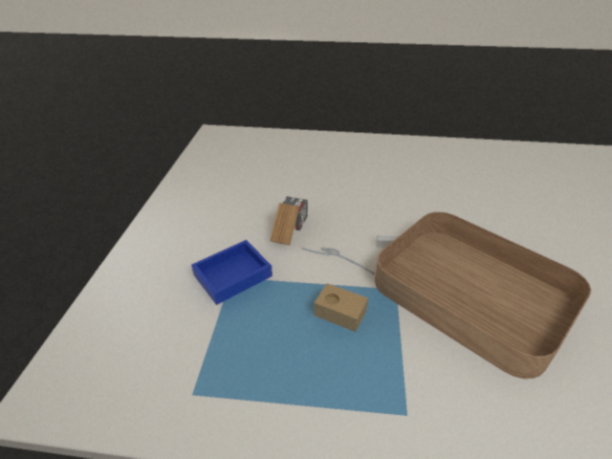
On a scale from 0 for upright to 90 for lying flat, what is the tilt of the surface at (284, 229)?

49 degrees.

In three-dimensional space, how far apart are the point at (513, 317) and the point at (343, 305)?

33 centimetres.

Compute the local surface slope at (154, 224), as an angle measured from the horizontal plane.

0 degrees.

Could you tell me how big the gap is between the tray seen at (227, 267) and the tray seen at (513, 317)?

22 centimetres.

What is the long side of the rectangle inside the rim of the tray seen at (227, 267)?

12 centimetres.

